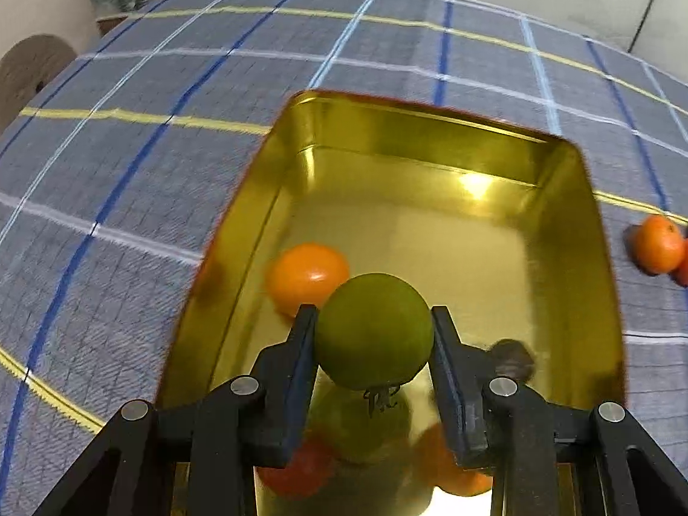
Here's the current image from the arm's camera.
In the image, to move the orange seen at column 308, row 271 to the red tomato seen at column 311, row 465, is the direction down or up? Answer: down
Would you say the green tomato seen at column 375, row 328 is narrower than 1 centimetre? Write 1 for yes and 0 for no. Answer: 0
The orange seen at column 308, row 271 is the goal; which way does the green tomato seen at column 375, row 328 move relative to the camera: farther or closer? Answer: farther
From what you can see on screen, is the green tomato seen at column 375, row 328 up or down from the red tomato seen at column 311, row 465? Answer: up
